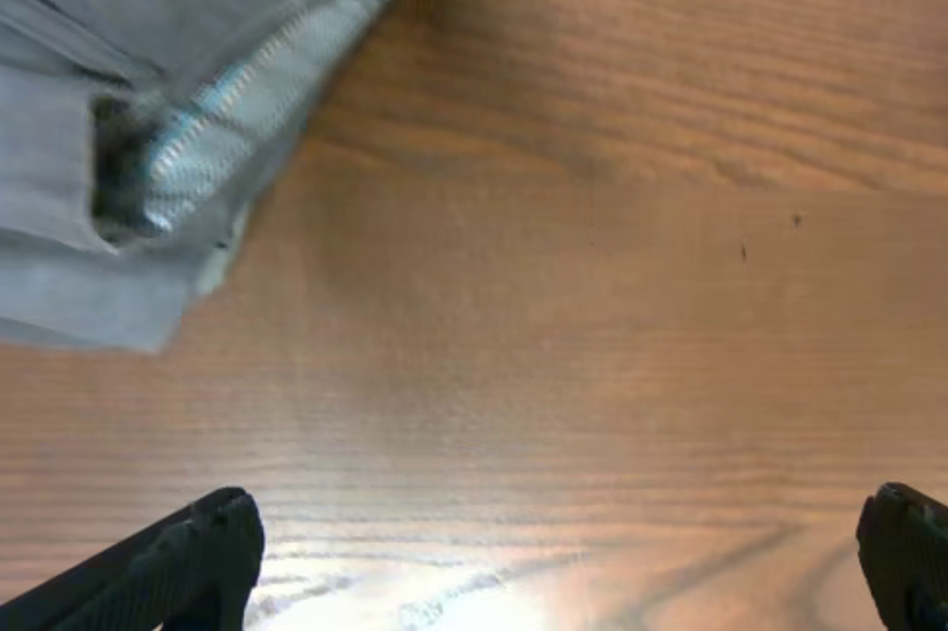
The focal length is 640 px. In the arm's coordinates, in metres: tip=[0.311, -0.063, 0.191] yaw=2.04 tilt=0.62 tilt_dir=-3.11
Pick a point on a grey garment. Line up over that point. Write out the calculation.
Grey garment: pixel (136, 56)
Going straight down, the gripper lands at: (429, 410)
Gap right in the image ≈ -0.097 m
Gap up in the image ≈ 0.110 m
Image right, in the arm's axes = (cos(yaw), sin(yaw)) = (cos(2.04), sin(2.04)) = (-0.452, 0.892)
Image up, in the arm's axes = (-sin(yaw), cos(yaw)) = (-0.892, -0.452)
Move = gap right · image right + gap up · image up = -0.097 · (-0.452, 0.892) + 0.110 · (-0.892, -0.452) = (-0.054, -0.136) m
Goal = tip + move = (0.311, -0.063) + (-0.054, -0.136) = (0.257, -0.199) m
Distance to move = √((-0.054)² + (-0.136)²) = 0.146 m
Already lined up (within 0.02 m)? 0.146 ≥ 0.02, so no
